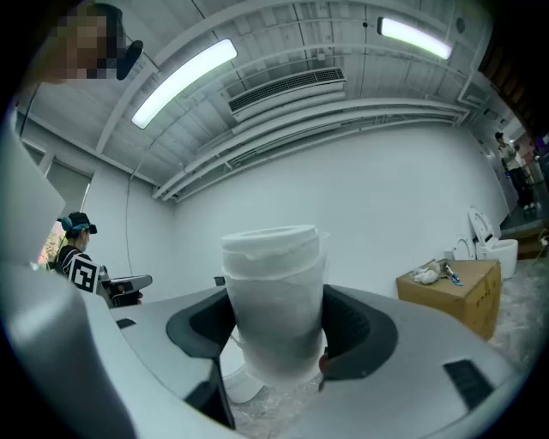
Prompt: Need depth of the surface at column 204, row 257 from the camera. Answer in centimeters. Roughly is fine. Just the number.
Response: 180

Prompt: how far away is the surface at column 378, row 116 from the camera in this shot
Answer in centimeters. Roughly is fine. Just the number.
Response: 129

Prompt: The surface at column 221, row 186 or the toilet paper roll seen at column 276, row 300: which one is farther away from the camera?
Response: surface at column 221, row 186

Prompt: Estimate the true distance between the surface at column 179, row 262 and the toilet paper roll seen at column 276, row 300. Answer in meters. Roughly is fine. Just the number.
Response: 2.69

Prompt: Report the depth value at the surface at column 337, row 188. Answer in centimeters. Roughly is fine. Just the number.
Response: 142

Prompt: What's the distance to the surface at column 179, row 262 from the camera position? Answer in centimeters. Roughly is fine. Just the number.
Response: 197

